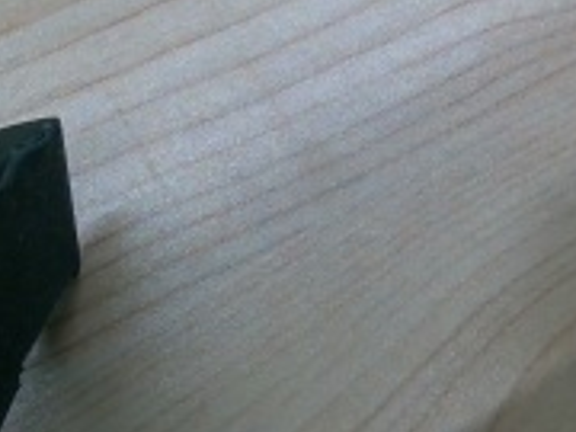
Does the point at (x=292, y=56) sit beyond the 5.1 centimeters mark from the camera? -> yes
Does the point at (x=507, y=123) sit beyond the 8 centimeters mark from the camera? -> yes
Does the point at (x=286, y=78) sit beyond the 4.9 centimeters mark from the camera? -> yes
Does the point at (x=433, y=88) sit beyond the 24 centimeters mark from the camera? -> no
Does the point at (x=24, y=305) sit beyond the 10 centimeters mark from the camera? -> no
